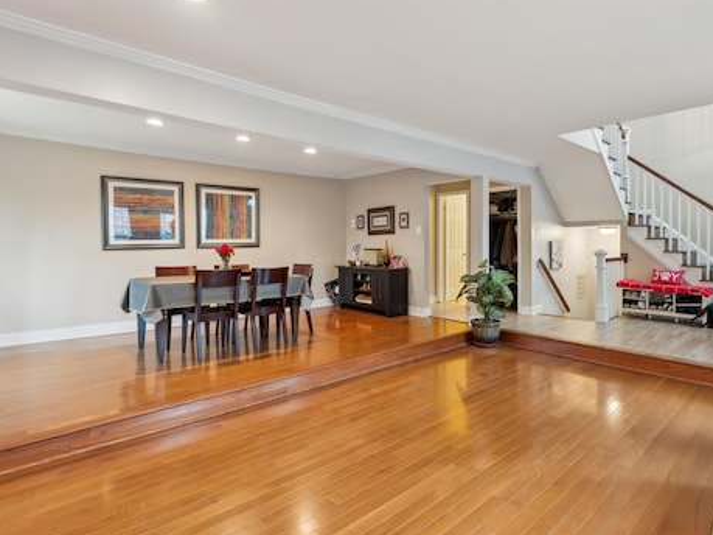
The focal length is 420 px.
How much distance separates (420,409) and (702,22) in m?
3.02

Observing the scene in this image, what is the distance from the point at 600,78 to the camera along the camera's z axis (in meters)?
2.90

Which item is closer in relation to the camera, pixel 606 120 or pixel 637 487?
pixel 637 487

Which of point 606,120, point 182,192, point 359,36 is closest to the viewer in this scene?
point 359,36

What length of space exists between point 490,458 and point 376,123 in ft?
10.0

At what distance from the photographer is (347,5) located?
2.13m

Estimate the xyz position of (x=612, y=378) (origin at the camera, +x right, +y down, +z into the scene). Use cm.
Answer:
(239, 103, 373)

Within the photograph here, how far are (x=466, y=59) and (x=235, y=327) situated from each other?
127 inches

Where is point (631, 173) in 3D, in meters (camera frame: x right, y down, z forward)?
(4.18, -1.43, 5.94)

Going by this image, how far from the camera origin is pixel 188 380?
3.57 metres

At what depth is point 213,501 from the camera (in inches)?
85.8

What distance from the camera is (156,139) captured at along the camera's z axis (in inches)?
202

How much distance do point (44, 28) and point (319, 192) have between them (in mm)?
5004

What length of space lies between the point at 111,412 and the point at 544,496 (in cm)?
267

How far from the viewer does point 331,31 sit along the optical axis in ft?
7.89

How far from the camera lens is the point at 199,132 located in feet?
15.6

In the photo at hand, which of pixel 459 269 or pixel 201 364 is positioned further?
pixel 459 269

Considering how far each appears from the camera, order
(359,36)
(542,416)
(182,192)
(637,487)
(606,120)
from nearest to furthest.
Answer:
1. (637,487)
2. (359,36)
3. (542,416)
4. (606,120)
5. (182,192)

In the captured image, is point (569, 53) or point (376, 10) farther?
point (569, 53)

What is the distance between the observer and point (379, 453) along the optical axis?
101 inches

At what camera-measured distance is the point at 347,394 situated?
358 centimetres

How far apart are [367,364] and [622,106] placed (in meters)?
3.33

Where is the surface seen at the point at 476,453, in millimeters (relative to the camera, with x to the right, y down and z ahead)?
(725, 1102, 2497)
